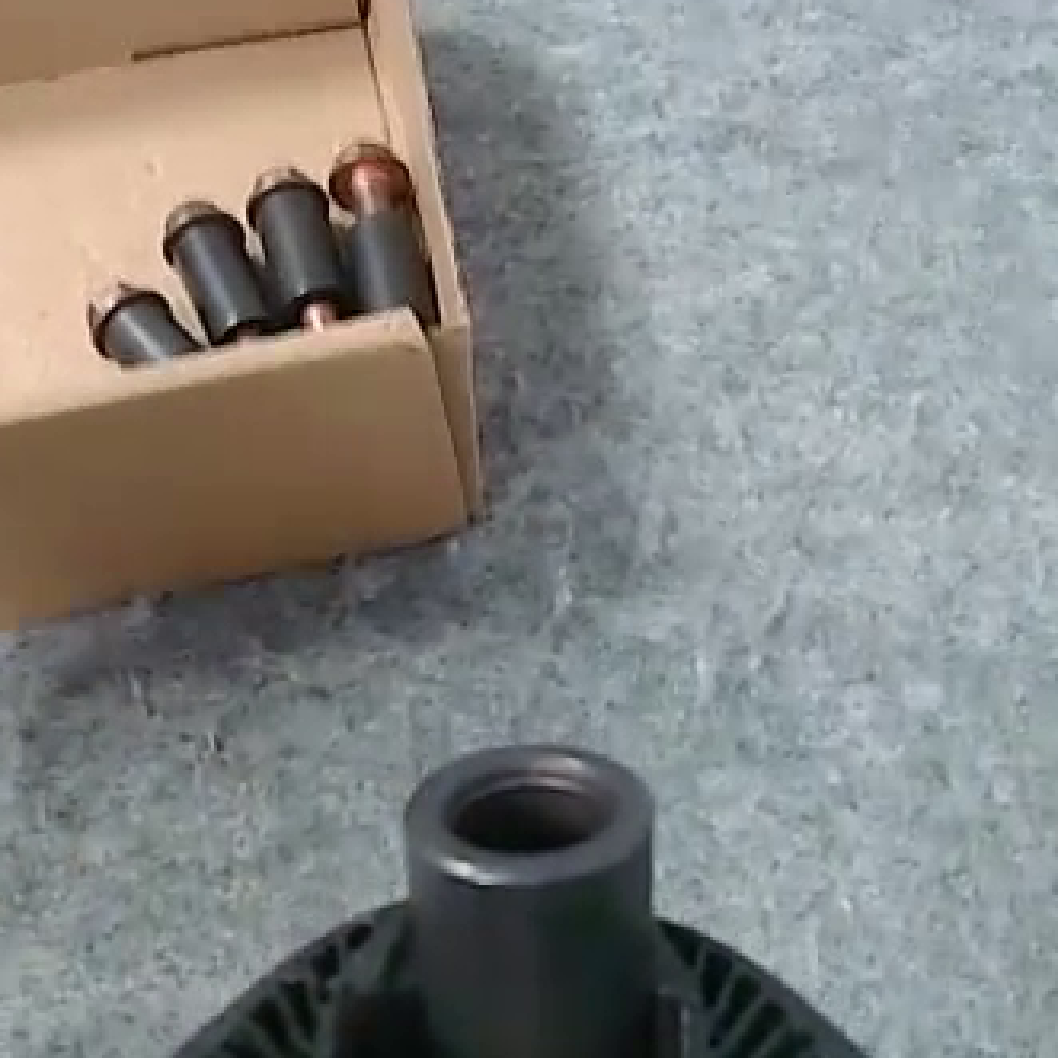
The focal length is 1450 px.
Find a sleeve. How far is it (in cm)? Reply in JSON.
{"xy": [532, 989], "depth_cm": 11.4}
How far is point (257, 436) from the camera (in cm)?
27.4
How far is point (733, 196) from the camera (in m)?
0.351
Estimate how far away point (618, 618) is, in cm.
30.1
